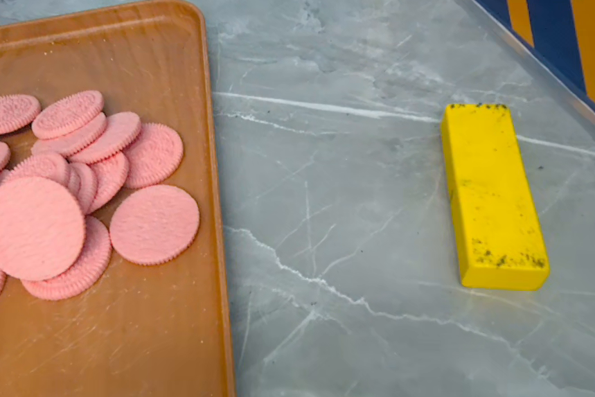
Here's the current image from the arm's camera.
Would shoving the yellow block at (496,222) leftward bring it closer to the middle of the picture?
A: no
B: yes
B
To slide the yellow block at (496,222) away from the centre of the photo, which side of it should I push, left or right?
A: right
B: left
B
